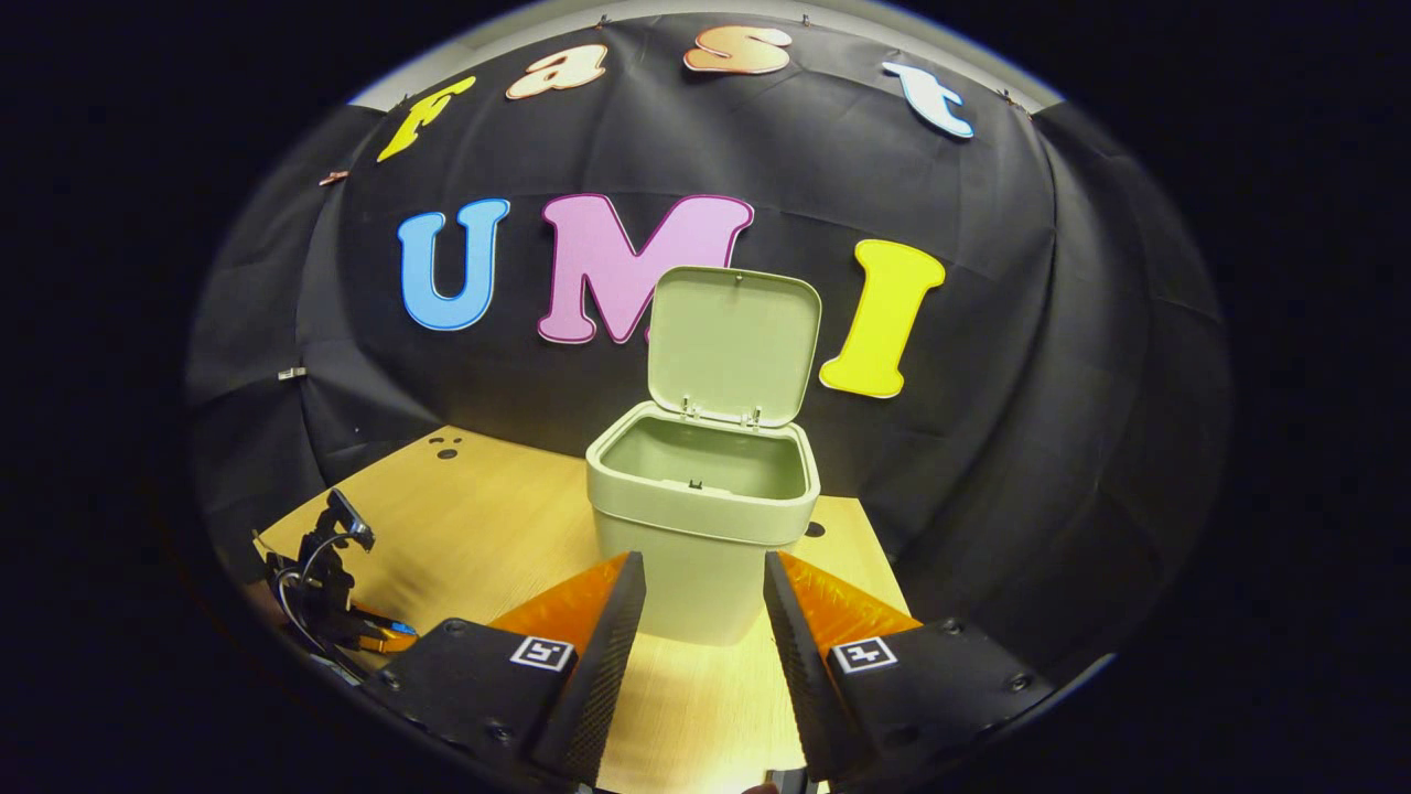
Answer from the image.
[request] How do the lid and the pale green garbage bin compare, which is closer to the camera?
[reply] The lid.
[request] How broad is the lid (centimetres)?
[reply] About 18.8cm.
